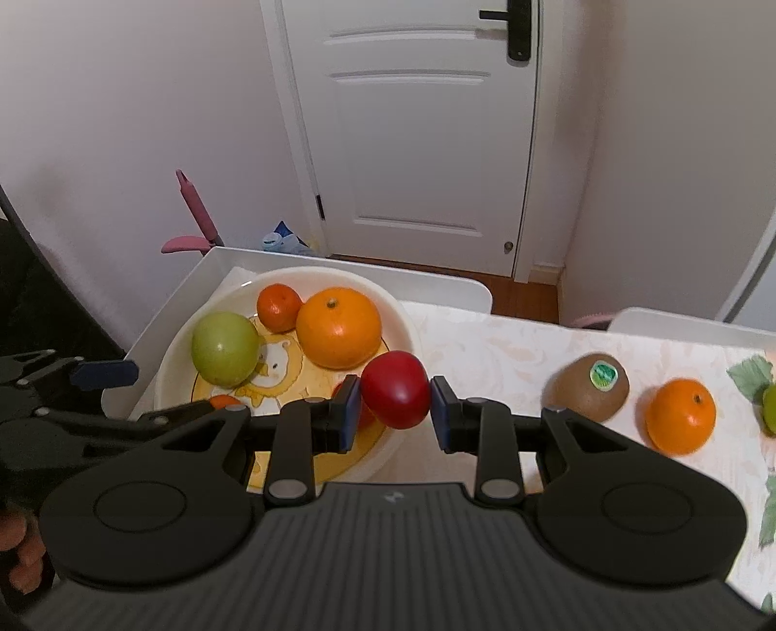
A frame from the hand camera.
Jaw opening for the orange @ column 338, row 325? Answer: About 5.9 centimeters
